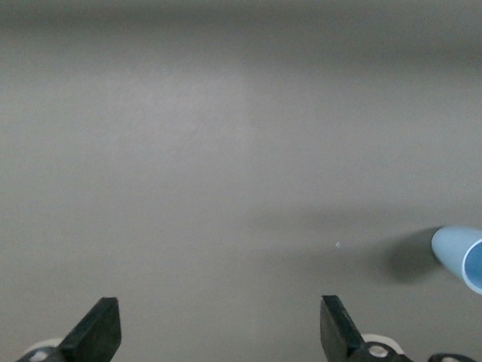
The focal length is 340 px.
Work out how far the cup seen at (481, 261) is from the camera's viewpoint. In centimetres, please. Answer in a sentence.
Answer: The cup seen at (481, 261) has a depth from the camera of 49.6 centimetres.
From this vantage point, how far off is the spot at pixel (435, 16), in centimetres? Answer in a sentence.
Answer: The distance between the lens and the spot at pixel (435, 16) is 50.4 centimetres.
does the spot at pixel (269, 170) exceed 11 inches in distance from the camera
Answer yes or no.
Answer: Yes.
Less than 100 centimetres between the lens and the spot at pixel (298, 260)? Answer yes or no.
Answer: Yes.
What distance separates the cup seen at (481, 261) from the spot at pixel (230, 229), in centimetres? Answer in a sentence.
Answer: The real-world distance between the cup seen at (481, 261) and the spot at pixel (230, 229) is approximately 37.5 centimetres.
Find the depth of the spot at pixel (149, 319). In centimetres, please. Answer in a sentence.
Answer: In this image, the depth of the spot at pixel (149, 319) is roughly 56.6 centimetres.
